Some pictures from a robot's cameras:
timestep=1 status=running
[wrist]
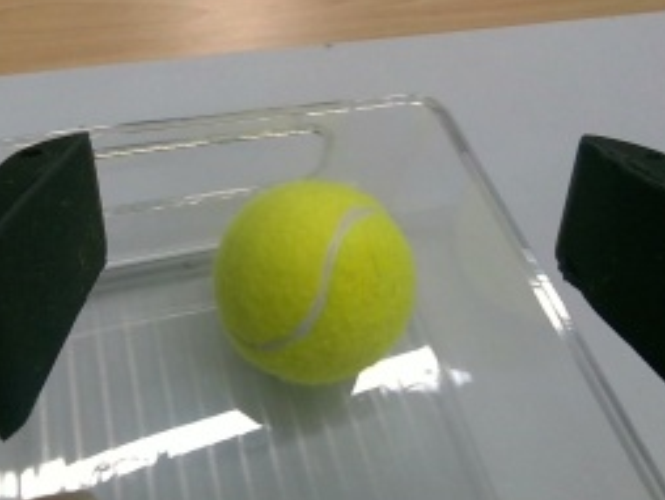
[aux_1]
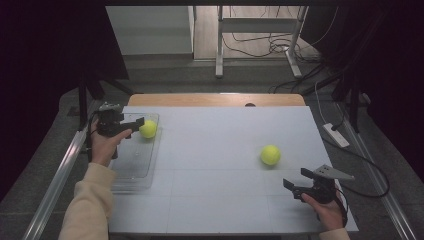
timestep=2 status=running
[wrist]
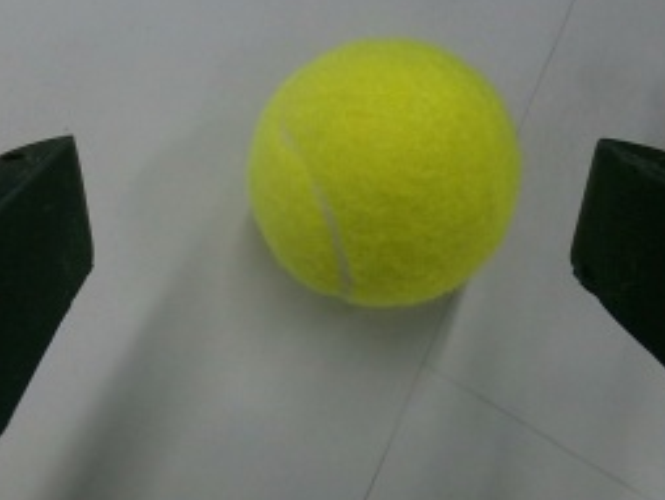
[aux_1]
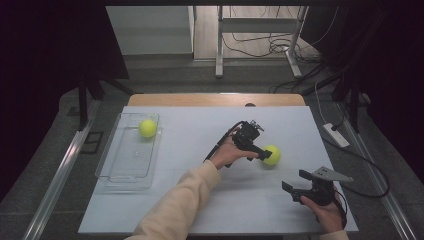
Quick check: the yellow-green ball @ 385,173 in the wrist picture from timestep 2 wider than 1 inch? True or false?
true
